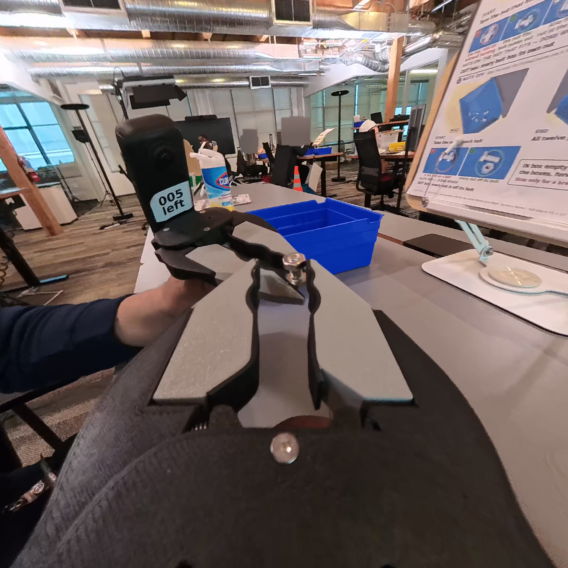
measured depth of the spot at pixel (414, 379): 0.068m.
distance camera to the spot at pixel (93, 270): 2.616m.
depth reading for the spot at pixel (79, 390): 1.232m.
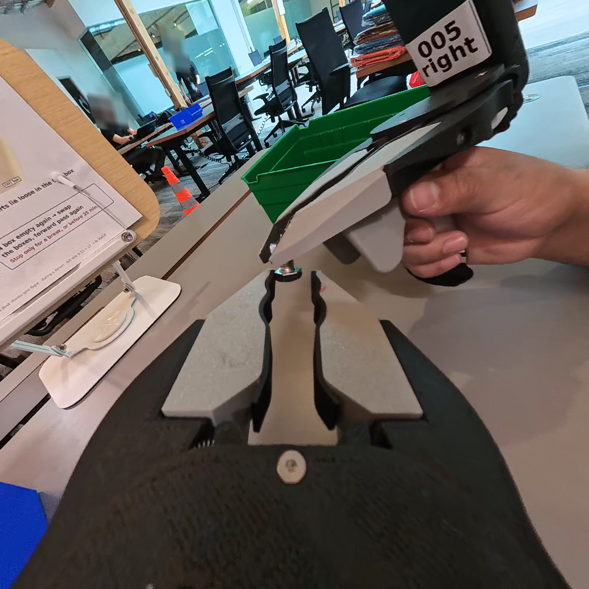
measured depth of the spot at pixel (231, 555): 0.039m.
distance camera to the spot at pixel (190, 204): 1.824m.
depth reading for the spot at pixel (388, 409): 0.064m.
